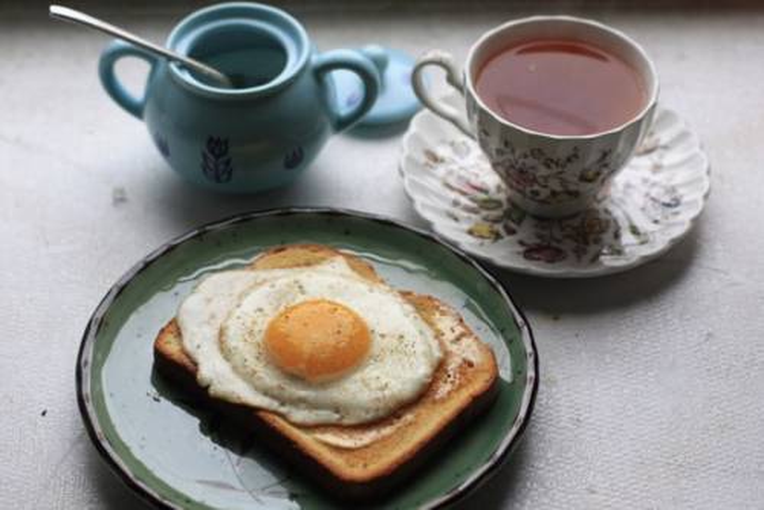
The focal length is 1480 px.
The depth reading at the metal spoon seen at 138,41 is 67.1 cm.
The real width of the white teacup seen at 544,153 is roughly 8.6 cm.
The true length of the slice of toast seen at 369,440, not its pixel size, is 13.2 cm.
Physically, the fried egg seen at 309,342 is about 10.9 cm in length.
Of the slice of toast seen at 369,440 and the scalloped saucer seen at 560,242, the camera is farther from the scalloped saucer.
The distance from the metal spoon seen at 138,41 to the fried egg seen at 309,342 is 17.1 cm.
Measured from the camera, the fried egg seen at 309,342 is 60.1 cm away.
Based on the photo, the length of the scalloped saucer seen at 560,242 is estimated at 14.0 cm.
